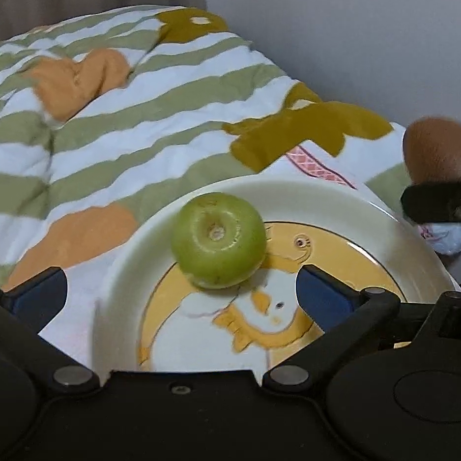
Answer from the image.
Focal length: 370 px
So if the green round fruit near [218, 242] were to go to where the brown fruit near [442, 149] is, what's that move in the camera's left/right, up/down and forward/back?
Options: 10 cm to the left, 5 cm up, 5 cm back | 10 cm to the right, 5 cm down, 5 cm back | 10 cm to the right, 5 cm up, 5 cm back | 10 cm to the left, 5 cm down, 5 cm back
10 cm to the right, 5 cm up, 5 cm back
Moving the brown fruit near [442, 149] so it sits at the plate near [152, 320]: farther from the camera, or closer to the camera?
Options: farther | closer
farther
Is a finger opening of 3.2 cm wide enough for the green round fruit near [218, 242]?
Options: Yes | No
No
